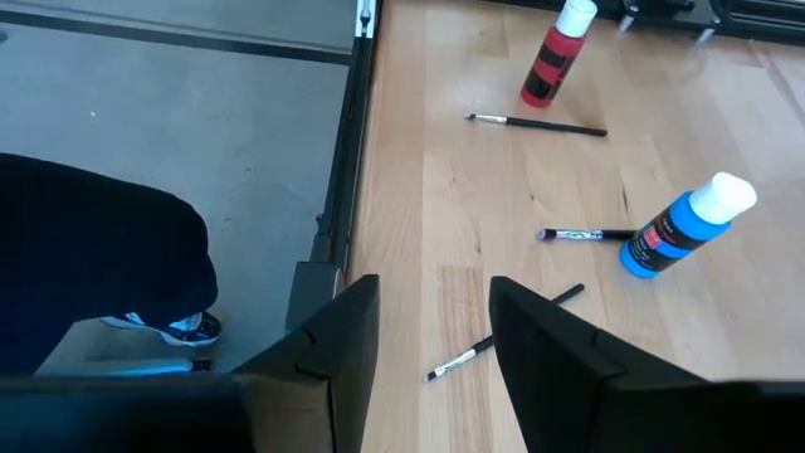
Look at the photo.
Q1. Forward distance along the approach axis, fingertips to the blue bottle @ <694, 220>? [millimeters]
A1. 153

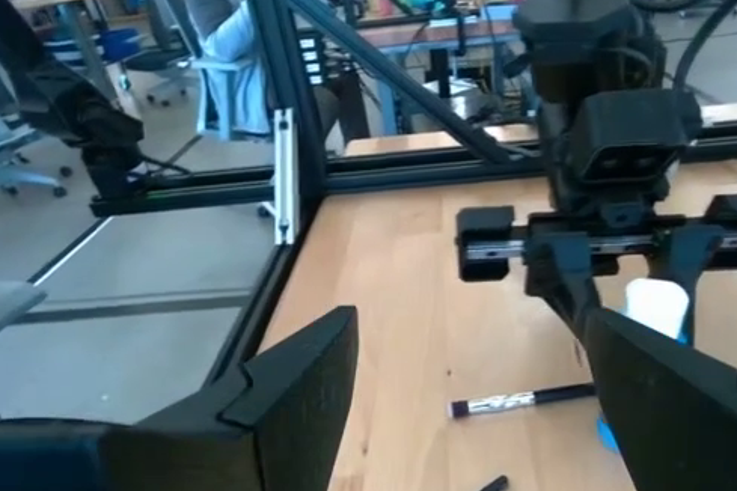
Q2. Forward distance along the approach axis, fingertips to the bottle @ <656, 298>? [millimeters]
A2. 104

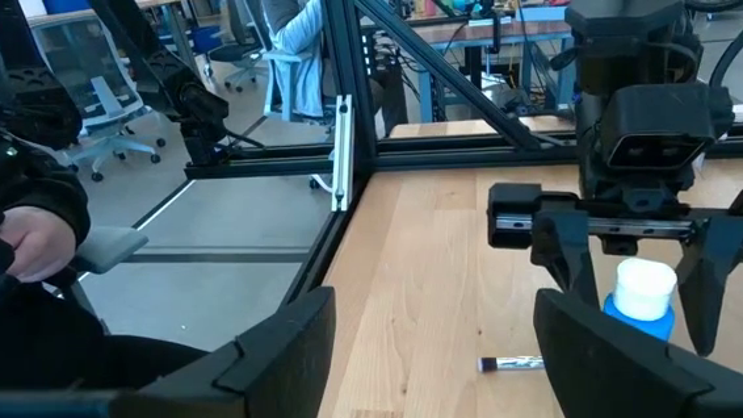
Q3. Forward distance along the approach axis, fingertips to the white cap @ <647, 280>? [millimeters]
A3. 95

